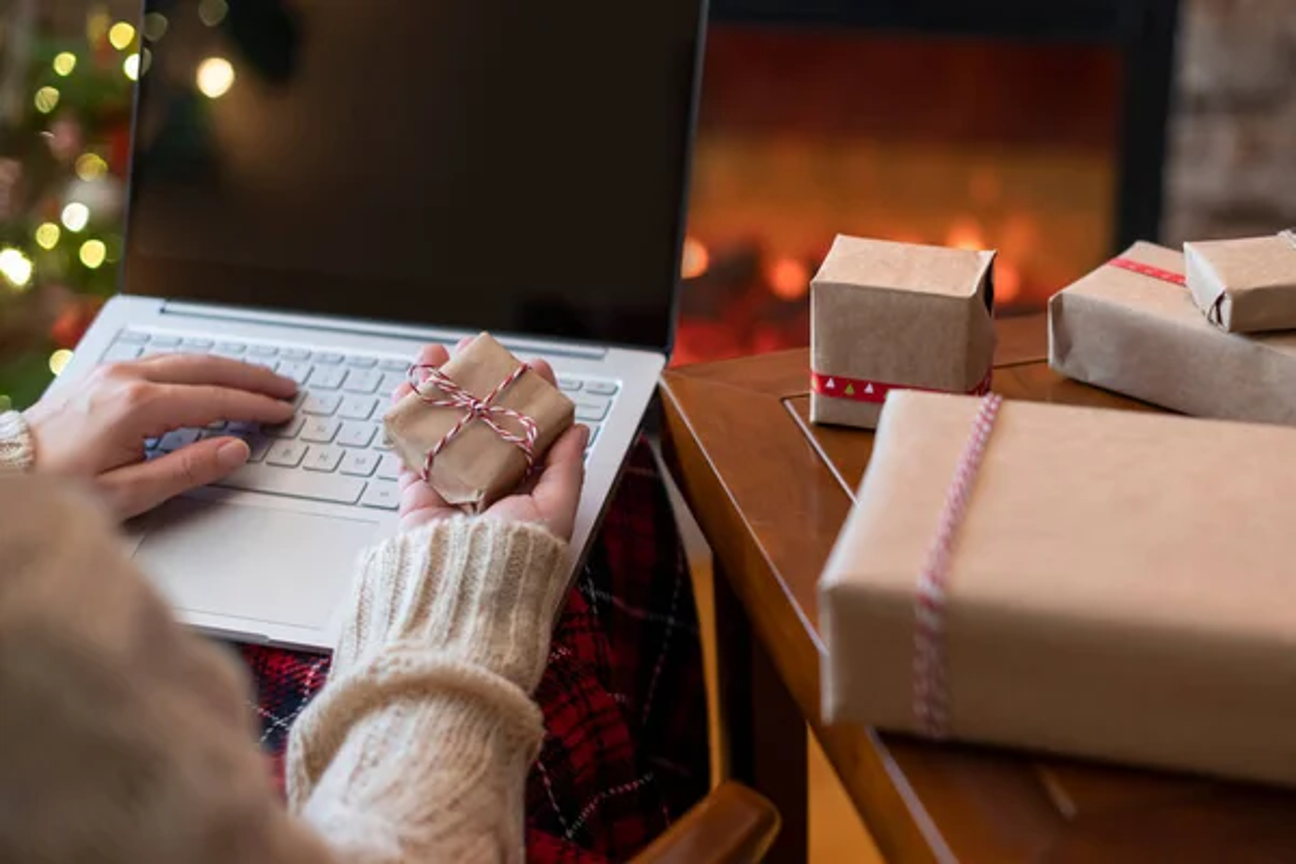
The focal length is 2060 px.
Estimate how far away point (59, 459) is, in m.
1.061
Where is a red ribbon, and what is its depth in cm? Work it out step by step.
Position in the image: (873, 387)
Opposite edges: (811, 387), (988, 387)
Span in the image = 988 − 811 = 177 px
Actual span ≈ 8.8 cm
Distance = focal length × actual span ÷ span in the image = 2060 × 8.8 ÷ 177 = 102.4 cm
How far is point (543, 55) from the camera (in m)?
1.179
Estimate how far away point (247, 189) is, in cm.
122.7
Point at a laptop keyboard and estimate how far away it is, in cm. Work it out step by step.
Position in the image: (322, 417)
Opposite edges: (102, 361), (595, 439)
Span in the image = √((595 − 102)² + (439 − 361)²) = 499 px
Actual span ≈ 27.3 cm
Distance = focal length × actual span ÷ span in the image = 2060 × 27.3 ÷ 499 = 112.7 cm
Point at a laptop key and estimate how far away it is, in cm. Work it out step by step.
Position in the image: (294, 484)
Opposite edges: (219, 480), (363, 489)
Span in the image = √((363 − 219)² + (489 − 480)²) = 144 px
Actual span ≈ 7.7 cm
Distance = focal length × actual span ÷ span in the image = 2060 × 7.7 ÷ 144 = 110.2 cm
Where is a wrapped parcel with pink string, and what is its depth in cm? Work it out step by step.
Position in the image: (476, 424)
Opposite edges: (398, 454), (560, 392)
Span in the image = √((560 − 398)² + (454 − 392)²) = 173 px
Actual span ≈ 8.6 cm
Distance = focal length × actual span ÷ span in the image = 2060 × 8.6 ÷ 173 = 102.4 cm
